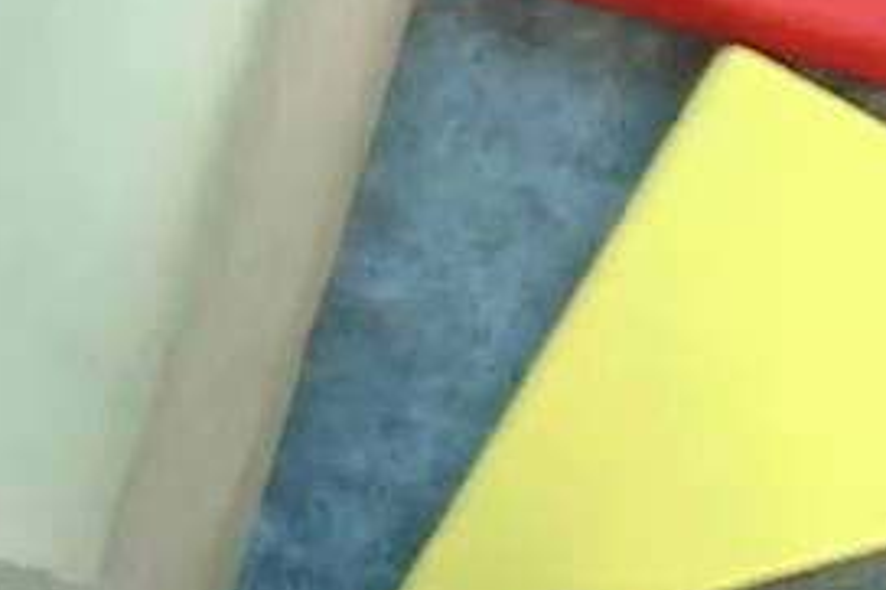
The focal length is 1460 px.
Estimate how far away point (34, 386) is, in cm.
13.5
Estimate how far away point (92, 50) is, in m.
0.140
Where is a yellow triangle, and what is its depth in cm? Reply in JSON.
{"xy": [832, 353], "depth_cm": 13.2}
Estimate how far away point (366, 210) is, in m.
0.141
